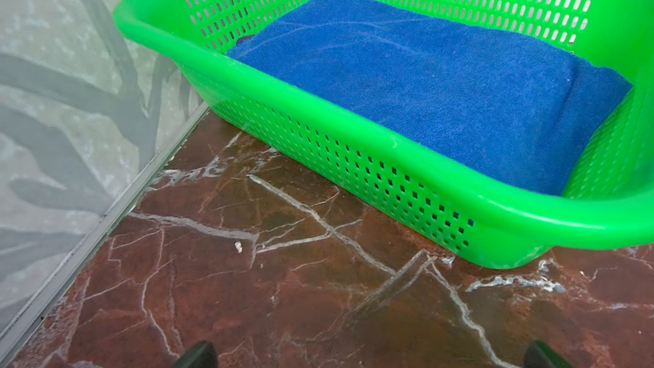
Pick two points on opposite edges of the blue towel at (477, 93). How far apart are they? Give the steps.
True size ≈ 25.5 cm
Edges: (283, 15), (590, 139)
Apparent size = √((590 − 283)² + (139 − 15)²) = 331 px
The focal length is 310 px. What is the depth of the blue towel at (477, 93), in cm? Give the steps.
Depth = focal length × true size / apparent size = 310 × 25.5 / 331 = 23.9 cm
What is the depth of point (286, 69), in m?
0.238
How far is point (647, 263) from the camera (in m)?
0.186
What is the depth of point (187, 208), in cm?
23.4
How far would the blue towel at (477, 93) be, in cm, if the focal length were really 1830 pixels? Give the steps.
Depth = focal length × true size / apparent size = 1830 × 25.5 / 331 = 141.0 cm
